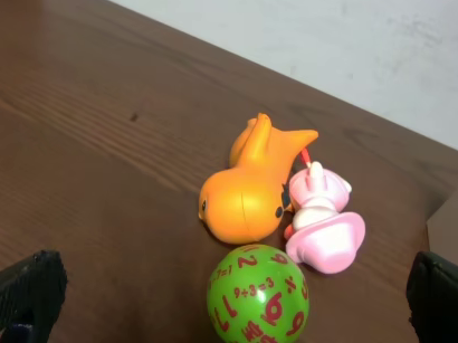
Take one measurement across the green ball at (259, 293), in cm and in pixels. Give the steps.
Physical size ≈ 6.2 cm
Edge pixels: (208, 293), (307, 293)
Apparent size = 307 - 208 = 99 px
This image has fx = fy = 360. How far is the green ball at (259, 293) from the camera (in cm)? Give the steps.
Depth = focal length · physical size / apparent size = 360 · 6.2 / 99 = 22.5 cm
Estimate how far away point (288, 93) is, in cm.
57.2
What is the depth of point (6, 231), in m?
0.259
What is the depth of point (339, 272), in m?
0.293
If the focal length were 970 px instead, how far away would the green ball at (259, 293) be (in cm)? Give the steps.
Depth = focal length · physical size / apparent size = 970 · 6.2 / 99 = 60.7 cm
